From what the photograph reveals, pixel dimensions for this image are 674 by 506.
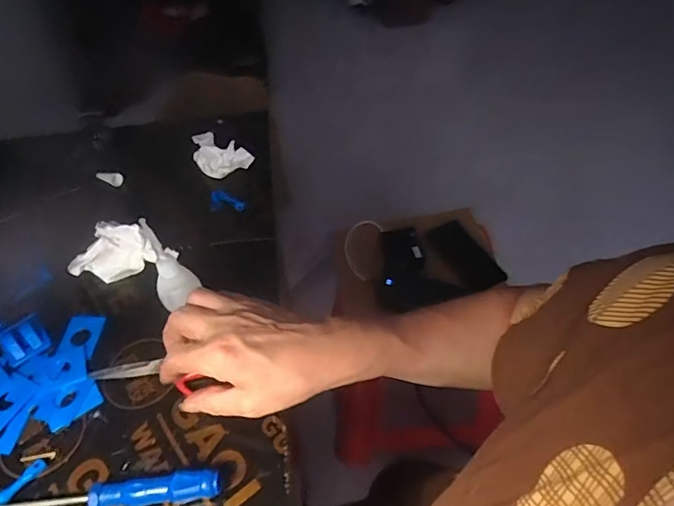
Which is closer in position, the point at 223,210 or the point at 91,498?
the point at 91,498

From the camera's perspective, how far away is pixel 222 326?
34.2cm

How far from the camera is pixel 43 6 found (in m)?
1.592

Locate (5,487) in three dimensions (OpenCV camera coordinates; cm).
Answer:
(-23.7, 16.8, 34.3)

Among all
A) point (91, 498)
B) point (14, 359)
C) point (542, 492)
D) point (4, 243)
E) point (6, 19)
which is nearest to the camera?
point (542, 492)

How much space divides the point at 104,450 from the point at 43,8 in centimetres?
176.3

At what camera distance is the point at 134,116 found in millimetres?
1690

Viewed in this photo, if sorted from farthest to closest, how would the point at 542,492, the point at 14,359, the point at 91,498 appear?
the point at 14,359
the point at 91,498
the point at 542,492

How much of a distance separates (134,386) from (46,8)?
172.6 centimetres

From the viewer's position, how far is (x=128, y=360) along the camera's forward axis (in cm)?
40.9

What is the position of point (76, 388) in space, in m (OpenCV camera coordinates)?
(-0.213, 0.110, 0.391)

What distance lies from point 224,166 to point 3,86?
1630 mm

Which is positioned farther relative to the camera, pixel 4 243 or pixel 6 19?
pixel 6 19

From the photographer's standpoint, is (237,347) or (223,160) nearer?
(237,347)

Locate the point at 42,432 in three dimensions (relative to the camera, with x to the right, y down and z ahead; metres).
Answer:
(-0.228, 0.139, 0.369)

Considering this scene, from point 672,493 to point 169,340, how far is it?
1.071 ft

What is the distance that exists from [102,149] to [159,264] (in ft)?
0.853

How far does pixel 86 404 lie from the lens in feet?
1.252

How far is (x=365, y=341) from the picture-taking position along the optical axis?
350 millimetres

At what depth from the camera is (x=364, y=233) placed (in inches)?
33.74

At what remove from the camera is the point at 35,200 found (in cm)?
52.5

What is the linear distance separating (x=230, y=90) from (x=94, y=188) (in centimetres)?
94.8

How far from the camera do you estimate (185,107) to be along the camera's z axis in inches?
61.90
